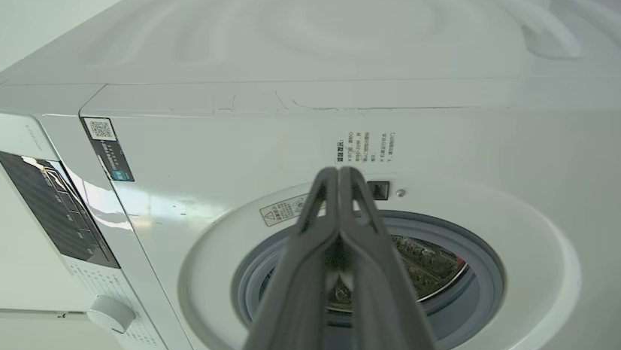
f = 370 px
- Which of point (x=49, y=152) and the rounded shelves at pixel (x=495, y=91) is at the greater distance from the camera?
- Not in this picture
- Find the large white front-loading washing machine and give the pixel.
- (x=458, y=115)
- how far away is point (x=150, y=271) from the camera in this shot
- ~0.431 metres
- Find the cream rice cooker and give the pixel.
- Not in this picture
